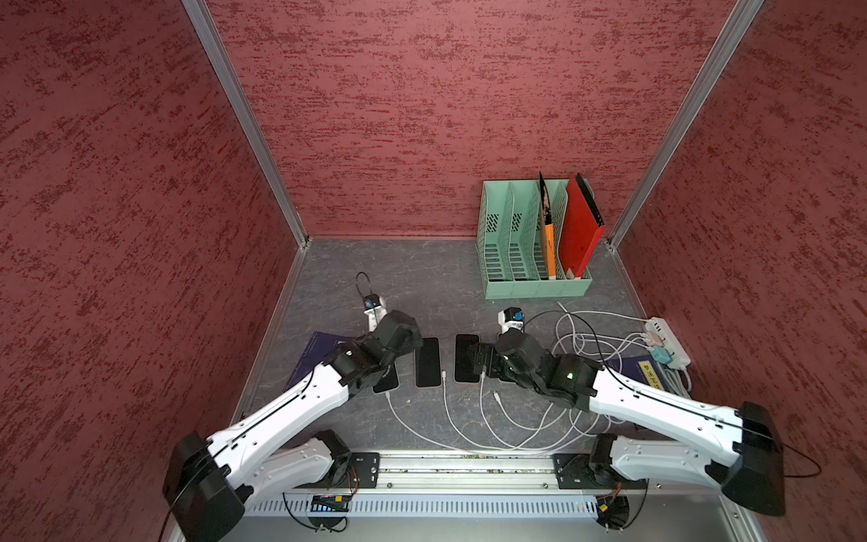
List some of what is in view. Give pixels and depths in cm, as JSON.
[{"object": "white charging cable loose end", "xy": [514, 422], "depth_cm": 82.0}, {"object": "green plastic file organizer", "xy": [513, 263], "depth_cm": 115.5}, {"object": "white power strip", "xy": [680, 359], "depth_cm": 90.0}, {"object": "red folder", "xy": [581, 226], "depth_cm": 93.0}, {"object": "orange black book", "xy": [548, 243], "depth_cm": 89.3}, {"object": "white charging cable", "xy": [405, 425], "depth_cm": 81.8}]
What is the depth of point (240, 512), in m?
0.437
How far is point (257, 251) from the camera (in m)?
0.982
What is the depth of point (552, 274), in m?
0.998
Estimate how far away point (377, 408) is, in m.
0.845
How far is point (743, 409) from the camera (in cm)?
43.8
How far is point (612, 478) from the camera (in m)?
0.651
